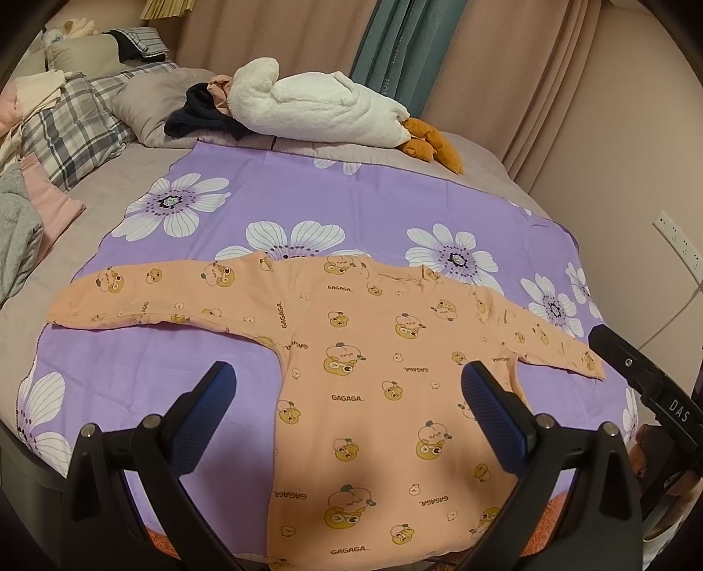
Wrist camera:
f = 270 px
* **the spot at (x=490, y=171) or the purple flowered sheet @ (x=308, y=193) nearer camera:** purple flowered sheet @ (x=308, y=193)
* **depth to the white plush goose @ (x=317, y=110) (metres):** 0.54
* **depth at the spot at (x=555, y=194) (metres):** 1.25
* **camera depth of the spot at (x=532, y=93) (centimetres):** 98
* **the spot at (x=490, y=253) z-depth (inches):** 23
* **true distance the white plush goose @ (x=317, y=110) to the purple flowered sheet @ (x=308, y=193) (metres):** 0.22
